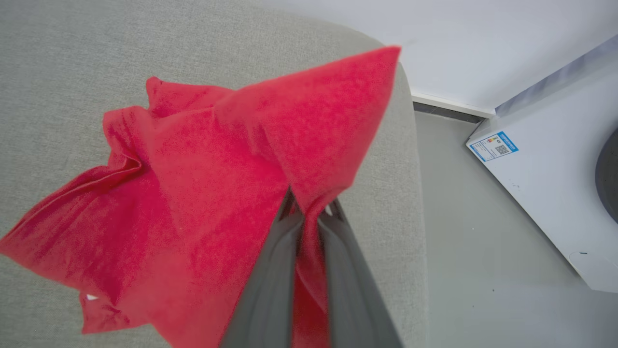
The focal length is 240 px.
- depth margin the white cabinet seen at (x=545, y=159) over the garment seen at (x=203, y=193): 515 millimetres.
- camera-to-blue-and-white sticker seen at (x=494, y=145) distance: 768 millimetres.
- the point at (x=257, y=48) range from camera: 270 millimetres.
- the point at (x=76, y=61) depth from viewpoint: 208 millimetres.
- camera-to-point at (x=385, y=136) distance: 281 millimetres.
